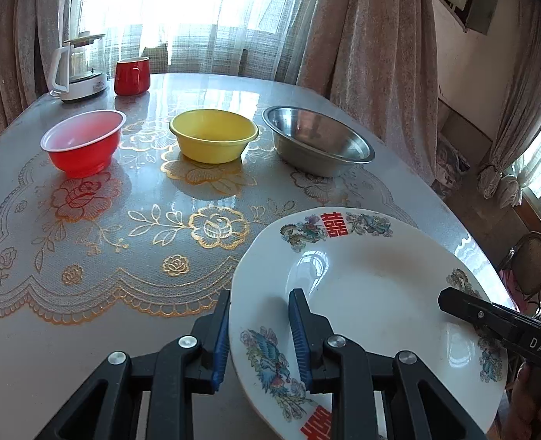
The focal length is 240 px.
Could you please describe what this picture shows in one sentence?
A black gripper holds a large white oval plate with floral decoration over a table covered with a patterned cloth, with three bowls, a mug and a kettle-like jug further back.

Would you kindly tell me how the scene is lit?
Daylight from curtained windows.

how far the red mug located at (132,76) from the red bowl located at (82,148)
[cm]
It comes to 33.5 cm.

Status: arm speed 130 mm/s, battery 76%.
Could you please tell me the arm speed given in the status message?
The arm speed is 130 mm/s.

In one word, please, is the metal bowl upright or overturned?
Upright

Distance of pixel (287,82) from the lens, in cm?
I'd say 99.5 cm.

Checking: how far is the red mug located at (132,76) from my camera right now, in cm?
Its depth is about 38.6 cm.

